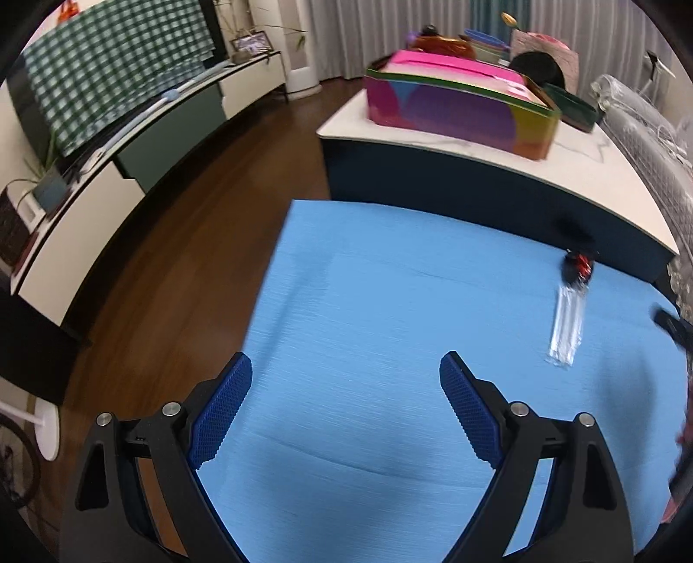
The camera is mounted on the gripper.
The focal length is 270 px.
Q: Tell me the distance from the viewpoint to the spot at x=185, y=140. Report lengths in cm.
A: About 84.8 cm
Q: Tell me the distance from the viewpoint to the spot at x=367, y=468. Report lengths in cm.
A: About 19.1 cm
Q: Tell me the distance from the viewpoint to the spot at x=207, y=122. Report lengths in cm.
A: About 91.3 cm
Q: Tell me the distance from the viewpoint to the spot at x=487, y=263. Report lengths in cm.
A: About 28.6 cm
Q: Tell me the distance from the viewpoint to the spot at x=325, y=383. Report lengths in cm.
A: About 23.8 cm
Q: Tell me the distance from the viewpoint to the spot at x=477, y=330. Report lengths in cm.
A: About 24.7 cm
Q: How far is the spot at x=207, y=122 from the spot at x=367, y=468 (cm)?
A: About 130.4 cm
